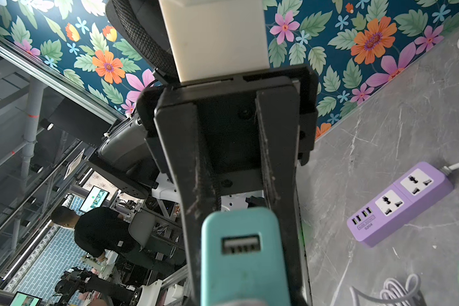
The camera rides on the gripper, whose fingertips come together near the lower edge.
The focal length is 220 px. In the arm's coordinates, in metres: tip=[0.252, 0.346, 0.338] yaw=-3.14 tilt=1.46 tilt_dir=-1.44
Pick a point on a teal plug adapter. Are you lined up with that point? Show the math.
Teal plug adapter: at (228, 240)
Where the gripper would land if lowered straight down: (240, 293)
Offset right in the image ≈ 0.024 m, ignoring height (the point only appears left of the landing spot because of the viewpoint)
Offset up in the image ≈ -0.001 m
Image right, in the arm's axes = (cos(yaw), sin(yaw)) = (cos(-3.14), sin(-3.14)) = (-1.000, -0.002)
Image up, in the arm's axes = (-sin(yaw), cos(yaw)) = (0.002, -1.000)
Move = offset right × image right + offset up × image up = 0.024 × (-1.000, -0.002) + (-0.001) × (0.002, -1.000) = (-0.024, 0.001) m
Goal = tip + move = (0.252, 0.346) + (-0.024, 0.001) = (0.228, 0.347) m
Distance to move = √((-0.024)² + 0.001²) = 0.024 m
Lined up (within 0.02 m)? 0.024 ≥ 0.02, so no
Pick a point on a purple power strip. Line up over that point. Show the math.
Purple power strip: at (424, 186)
Where the gripper would land if lowered straight down: (240, 293)
Offset right in the image ≈ 0.098 m
Offset up in the image ≈ 0.213 m
Image right, in the arm's axes = (cos(yaw), sin(yaw)) = (cos(-3.14), sin(-3.14)) = (-1.000, -0.002)
Image up, in the arm's axes = (-sin(yaw), cos(yaw)) = (0.002, -1.000)
Move = offset right × image right + offset up × image up = 0.098 × (-1.000, -0.002) + 0.213 × (0.002, -1.000) = (-0.098, -0.213) m
Goal = tip + move = (0.252, 0.346) + (-0.098, -0.213) = (0.154, 0.133) m
Distance to move = √((-0.098)² + (-0.213)²) = 0.234 m
Lined up before the move (within 0.02 m)? 0.234 ≥ 0.02, so no
